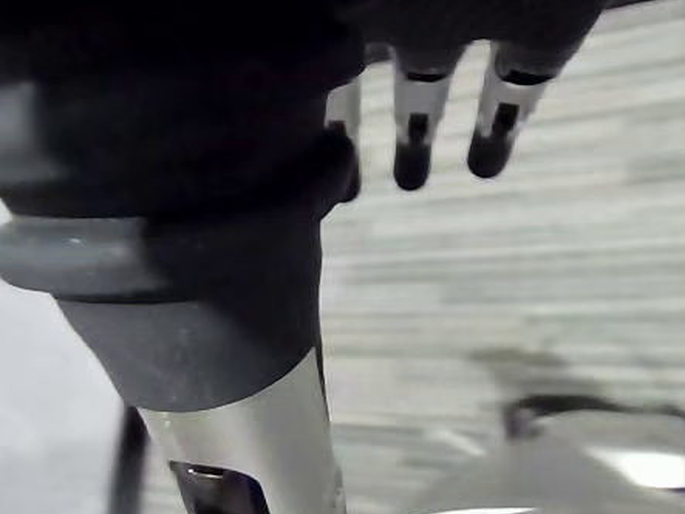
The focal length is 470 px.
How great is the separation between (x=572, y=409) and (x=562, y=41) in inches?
19.25

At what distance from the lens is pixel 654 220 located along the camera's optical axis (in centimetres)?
49.0

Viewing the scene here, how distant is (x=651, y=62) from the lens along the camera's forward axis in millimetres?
526

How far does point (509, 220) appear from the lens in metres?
0.556

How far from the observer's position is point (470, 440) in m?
0.524

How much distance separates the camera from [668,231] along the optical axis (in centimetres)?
48.3

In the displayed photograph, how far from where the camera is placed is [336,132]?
69 mm

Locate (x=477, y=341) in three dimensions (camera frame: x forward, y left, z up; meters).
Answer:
(0.543, -0.160, -0.100)

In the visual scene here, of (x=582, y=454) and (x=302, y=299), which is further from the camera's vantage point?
(x=582, y=454)

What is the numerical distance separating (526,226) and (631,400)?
0.710 ft

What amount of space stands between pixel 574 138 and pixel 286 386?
57.7 centimetres

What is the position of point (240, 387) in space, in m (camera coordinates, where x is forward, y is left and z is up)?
(0.070, 0.014, -0.019)

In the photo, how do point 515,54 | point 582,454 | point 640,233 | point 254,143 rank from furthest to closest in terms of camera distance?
point 640,233 → point 582,454 → point 515,54 → point 254,143

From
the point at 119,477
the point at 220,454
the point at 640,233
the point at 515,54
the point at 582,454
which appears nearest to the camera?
the point at 220,454

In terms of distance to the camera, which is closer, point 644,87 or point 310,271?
point 310,271

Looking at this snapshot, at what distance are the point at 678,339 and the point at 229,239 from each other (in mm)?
548

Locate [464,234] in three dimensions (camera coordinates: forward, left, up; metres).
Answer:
(0.577, -0.155, 0.028)

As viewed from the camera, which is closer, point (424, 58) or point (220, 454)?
point (220, 454)

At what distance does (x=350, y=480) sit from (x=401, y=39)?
580mm

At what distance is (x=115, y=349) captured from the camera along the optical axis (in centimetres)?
6.6

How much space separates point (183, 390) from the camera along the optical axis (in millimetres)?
69

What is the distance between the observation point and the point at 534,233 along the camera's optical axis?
541 mm

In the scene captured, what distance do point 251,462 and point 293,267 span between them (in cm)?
3.4
